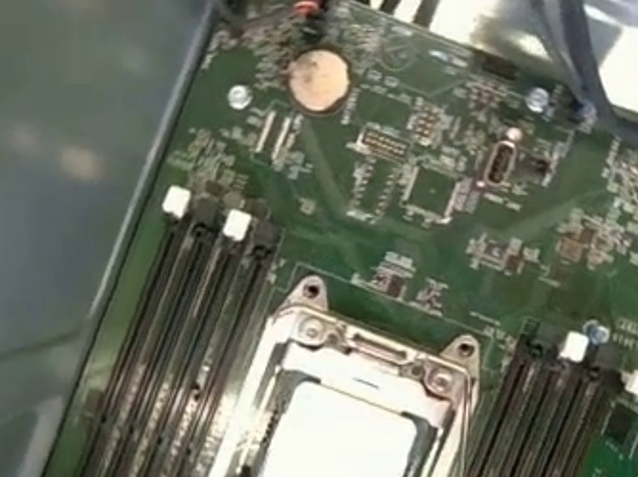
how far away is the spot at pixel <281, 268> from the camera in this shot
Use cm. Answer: 25.8
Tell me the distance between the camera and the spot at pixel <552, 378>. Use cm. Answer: 24.8
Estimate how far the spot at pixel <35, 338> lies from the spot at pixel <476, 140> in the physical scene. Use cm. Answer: 15.1
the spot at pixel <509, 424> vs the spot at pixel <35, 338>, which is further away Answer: spot at pixel <509, 424>
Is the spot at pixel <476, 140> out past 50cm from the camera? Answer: nope
